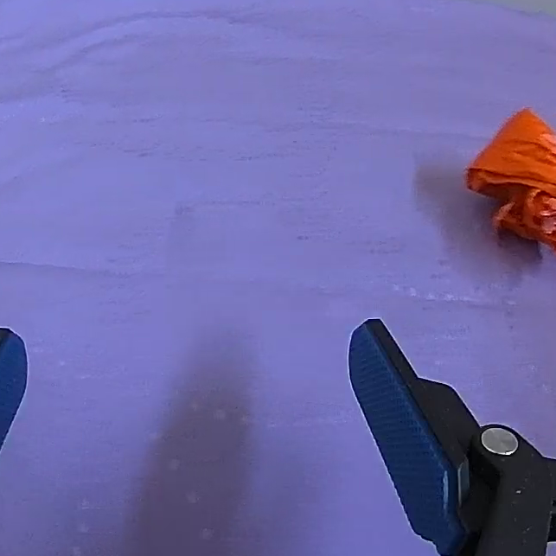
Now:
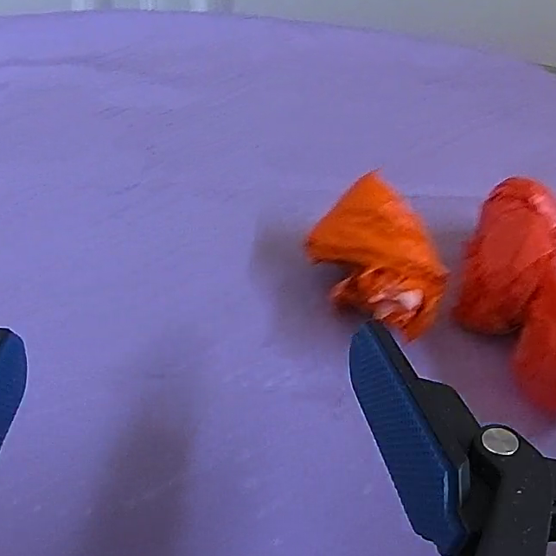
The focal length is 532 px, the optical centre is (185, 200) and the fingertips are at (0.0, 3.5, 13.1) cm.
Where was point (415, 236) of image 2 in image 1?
out of view
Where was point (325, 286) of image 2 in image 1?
[486, 212]
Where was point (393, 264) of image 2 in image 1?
[551, 188]
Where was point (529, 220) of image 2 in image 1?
out of view
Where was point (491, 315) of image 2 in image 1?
out of view
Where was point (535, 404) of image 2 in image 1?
out of view
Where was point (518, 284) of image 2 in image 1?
out of view
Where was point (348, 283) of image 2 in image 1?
[510, 207]
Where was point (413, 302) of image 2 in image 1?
out of view
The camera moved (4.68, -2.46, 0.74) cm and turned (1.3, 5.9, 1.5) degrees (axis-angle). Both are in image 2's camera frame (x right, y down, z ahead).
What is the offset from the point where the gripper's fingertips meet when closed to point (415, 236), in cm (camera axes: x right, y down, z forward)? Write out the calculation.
Match in image 1: out of view, so can't triangulate
Depth ≈ 16.6 cm
Right of the camera ≈ 7.7 cm
Down from the camera ≈ 1.2 cm
Offset = (right, down, depth) - fingertips = (7.7, 1.2, 16.6) - (0.0, 3.5, 13.1) = (7.7, -2.3, 3.5) cm
Between the fingers? no
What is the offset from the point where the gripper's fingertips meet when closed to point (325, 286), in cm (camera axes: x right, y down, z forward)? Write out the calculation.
Match in image 1: (486, 212)
Lens distortion: too large to triangulate
Depth ≈ 19.5 cm
Right of the camera ≈ 5.3 cm
Down from the camera ≈ 3.2 cm
Offset = (right, down, depth) - fingertips = (5.3, 3.2, 19.5) - (0.0, 3.5, 13.1) = (5.3, -0.3, 6.4) cm
Between the fingers? no
